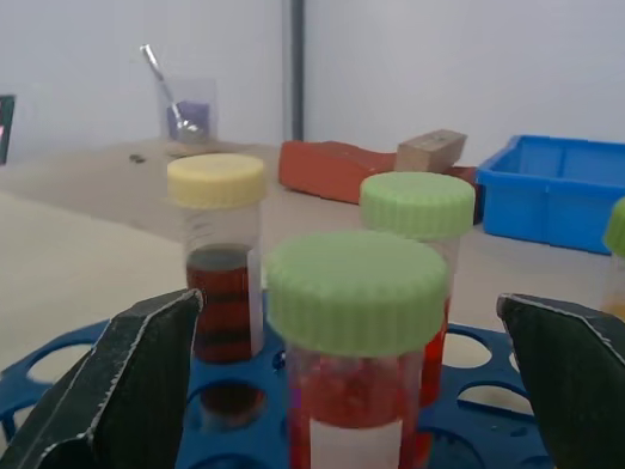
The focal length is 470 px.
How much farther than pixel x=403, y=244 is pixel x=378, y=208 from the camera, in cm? 4.1 cm
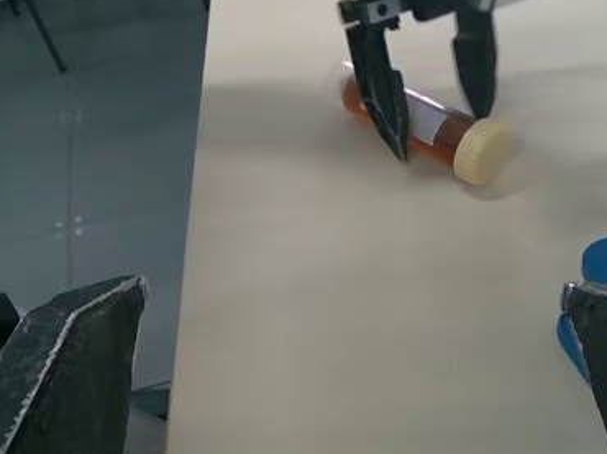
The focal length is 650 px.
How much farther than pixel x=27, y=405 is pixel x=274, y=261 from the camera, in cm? 24.5 cm
